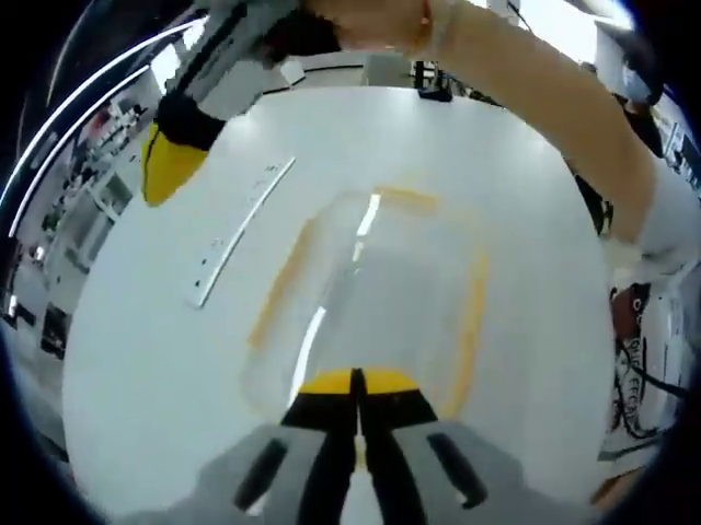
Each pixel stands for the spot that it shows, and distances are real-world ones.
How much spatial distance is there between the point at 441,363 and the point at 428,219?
169mm

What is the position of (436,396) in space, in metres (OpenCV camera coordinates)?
(0.073, 0.120, 0.172)

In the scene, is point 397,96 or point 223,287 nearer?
point 223,287

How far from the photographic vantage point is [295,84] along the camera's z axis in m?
3.227

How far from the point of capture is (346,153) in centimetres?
36.1

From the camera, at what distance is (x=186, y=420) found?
16.6cm

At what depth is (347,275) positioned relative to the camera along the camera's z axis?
0.245m

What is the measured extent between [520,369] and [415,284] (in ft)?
0.483

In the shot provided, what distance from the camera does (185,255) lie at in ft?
0.948

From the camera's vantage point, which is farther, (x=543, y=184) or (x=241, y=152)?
(x=241, y=152)

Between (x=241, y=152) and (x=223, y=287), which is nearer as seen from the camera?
(x=223, y=287)

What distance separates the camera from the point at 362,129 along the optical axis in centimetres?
40.4

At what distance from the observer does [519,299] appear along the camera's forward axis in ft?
0.676

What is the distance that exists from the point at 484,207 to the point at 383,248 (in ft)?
0.520

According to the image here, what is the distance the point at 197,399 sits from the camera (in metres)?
0.181

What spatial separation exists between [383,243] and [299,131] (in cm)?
34.5

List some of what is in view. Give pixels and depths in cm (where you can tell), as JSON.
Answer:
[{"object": "white table", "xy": [526, 273], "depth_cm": 22.0}, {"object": "clear storage box", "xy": [378, 290]}, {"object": "white flat strip", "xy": [236, 235], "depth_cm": 29.4}]

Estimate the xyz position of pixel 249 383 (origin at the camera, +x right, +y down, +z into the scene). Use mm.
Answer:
(-107, 122, 193)
